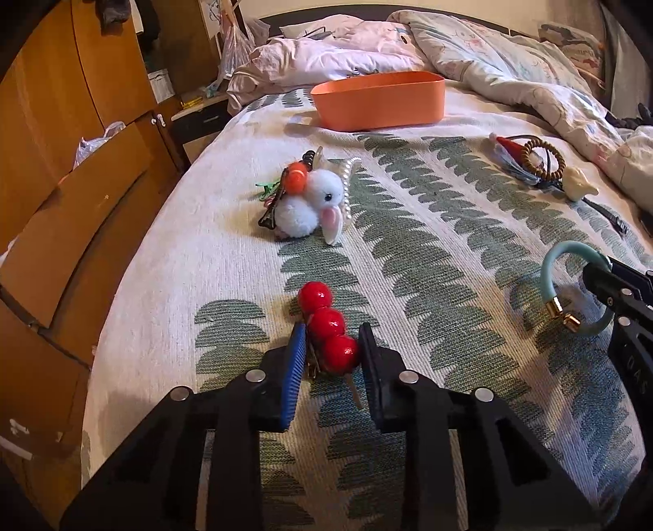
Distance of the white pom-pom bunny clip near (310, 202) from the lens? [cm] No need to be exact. About 17 centimeters from the camera.
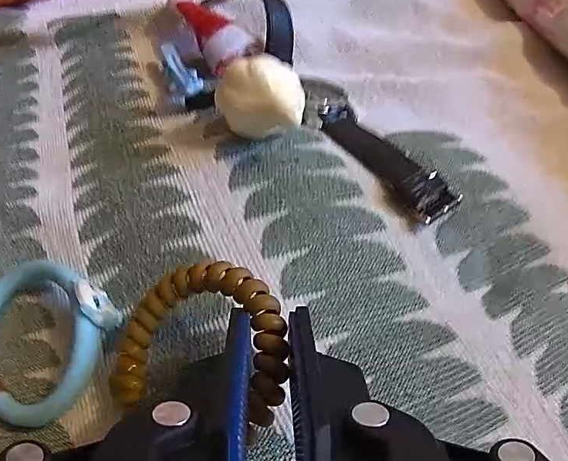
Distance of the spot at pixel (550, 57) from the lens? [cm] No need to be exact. About 27 centimeters from the camera.
